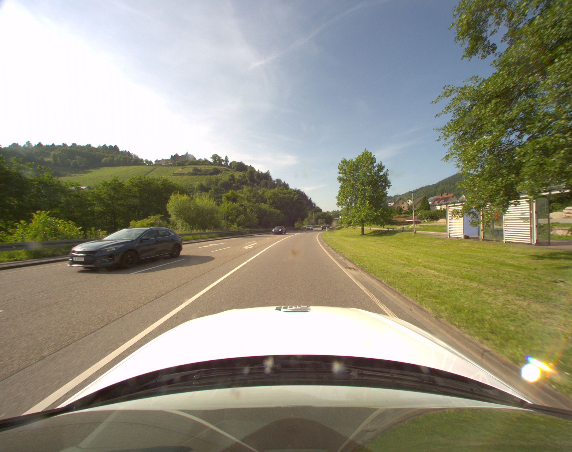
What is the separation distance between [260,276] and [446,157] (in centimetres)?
593

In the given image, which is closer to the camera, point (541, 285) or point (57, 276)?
point (541, 285)

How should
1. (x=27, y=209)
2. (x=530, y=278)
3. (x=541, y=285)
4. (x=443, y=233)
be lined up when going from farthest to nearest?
1. (x=27, y=209)
2. (x=443, y=233)
3. (x=530, y=278)
4. (x=541, y=285)

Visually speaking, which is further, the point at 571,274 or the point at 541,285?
the point at 571,274

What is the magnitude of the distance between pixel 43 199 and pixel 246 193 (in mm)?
38645

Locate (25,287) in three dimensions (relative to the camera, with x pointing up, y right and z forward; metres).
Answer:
(-1.53, -6.62, 5.35)

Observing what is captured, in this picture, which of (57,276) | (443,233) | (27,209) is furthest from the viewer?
(27,209)

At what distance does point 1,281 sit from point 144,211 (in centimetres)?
5617

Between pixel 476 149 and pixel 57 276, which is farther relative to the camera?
pixel 57 276

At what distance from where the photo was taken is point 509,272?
663cm

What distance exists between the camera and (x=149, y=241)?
8.82 meters

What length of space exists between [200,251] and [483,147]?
42.1ft

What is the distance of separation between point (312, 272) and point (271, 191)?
62.0 metres

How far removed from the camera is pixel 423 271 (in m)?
6.57

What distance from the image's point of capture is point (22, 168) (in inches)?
1130

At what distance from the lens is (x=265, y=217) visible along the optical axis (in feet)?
149

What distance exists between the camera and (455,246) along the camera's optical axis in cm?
1295

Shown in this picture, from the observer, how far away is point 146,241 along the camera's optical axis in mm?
8673

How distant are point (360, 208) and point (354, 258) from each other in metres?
22.5

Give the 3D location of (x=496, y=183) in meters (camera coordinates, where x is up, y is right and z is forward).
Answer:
(0.98, 4.98, 5.15)

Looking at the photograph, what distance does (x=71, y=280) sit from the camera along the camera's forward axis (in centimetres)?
598

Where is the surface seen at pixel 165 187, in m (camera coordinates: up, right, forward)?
(10.59, -36.13, 62.25)

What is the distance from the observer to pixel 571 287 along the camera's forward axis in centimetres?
503
